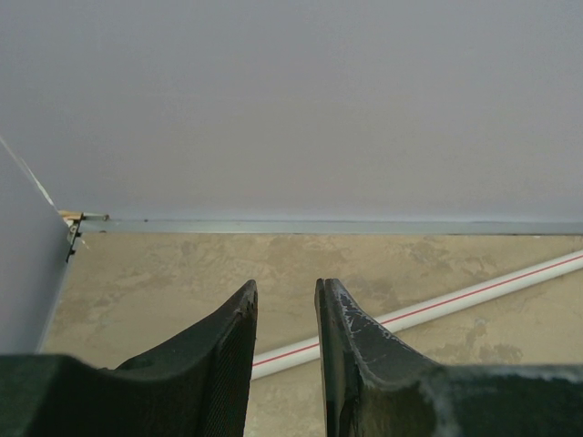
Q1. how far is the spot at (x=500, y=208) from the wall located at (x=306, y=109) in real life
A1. 35.6 cm

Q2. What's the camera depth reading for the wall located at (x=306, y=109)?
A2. Estimated at 43.6 cm.

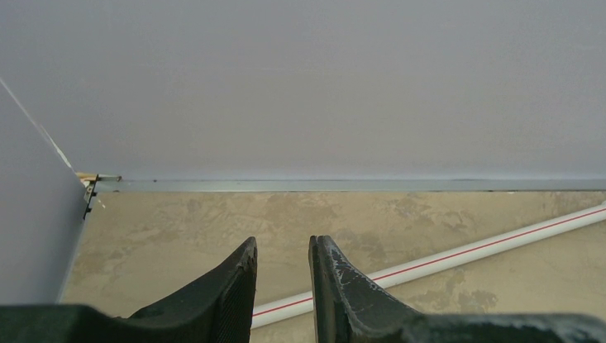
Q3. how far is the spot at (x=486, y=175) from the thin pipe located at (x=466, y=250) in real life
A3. 16.5 cm

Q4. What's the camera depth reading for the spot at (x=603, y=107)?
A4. Estimated at 49.9 cm.

